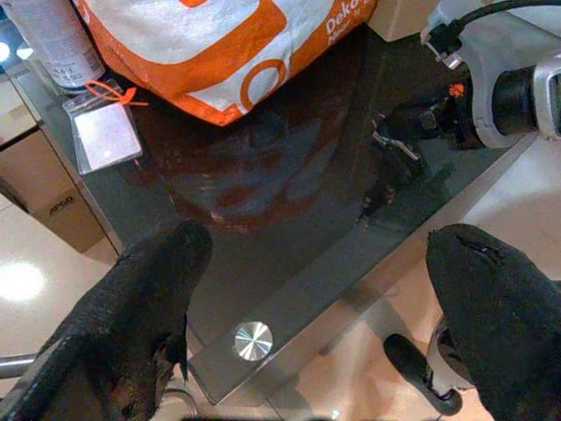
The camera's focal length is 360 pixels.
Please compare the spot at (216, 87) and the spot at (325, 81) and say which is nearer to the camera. The spot at (216, 87)
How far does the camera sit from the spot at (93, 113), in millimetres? 366 mm
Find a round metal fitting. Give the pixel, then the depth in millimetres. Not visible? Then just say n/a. (253, 341), 270 mm
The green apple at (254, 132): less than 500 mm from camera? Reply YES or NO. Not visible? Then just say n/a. n/a
